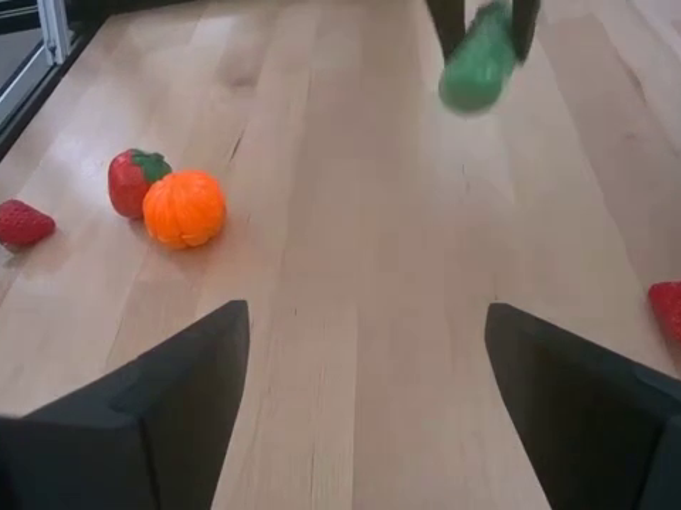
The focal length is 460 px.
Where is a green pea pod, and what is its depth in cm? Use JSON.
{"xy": [483, 61], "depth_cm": 21.6}
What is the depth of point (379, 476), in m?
0.198
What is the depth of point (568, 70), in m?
0.346
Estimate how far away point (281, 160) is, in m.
0.344
